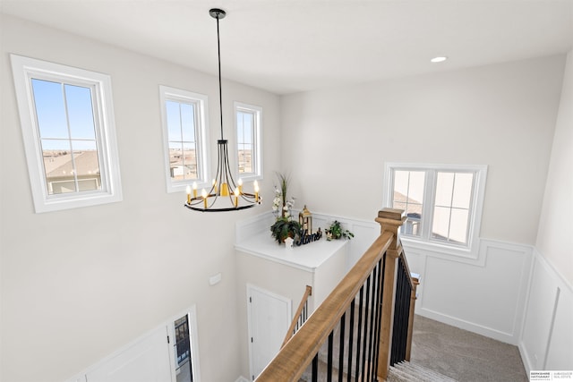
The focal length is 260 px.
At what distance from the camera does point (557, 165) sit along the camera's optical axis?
273 centimetres

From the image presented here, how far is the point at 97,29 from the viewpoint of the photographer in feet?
7.39

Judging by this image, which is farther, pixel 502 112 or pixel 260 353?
pixel 260 353

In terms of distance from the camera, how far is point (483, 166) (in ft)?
10.7

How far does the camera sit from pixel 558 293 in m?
2.44

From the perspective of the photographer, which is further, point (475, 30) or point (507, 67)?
point (507, 67)

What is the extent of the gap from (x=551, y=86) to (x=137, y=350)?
5612mm

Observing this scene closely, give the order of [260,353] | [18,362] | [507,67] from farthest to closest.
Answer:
[260,353]
[507,67]
[18,362]

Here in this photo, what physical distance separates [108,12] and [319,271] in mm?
3465

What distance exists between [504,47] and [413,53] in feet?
2.87

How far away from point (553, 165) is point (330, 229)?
2.86 metres

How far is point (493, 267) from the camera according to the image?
133 inches

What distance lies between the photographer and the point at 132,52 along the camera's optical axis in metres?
2.74

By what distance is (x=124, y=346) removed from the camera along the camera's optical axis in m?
2.91

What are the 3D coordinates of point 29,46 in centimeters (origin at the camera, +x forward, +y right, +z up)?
(210, -209, 118)

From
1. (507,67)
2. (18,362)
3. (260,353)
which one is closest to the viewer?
(18,362)

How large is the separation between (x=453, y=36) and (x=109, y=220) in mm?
3832

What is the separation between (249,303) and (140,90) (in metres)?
3.40

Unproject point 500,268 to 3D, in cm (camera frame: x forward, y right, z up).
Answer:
(333, 277, -101)

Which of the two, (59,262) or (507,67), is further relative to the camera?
(507,67)

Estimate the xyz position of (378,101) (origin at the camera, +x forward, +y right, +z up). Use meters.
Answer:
(3.89, 1.39, 1.36)

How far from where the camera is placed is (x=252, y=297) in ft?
13.6

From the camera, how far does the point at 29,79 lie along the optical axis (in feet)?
7.20
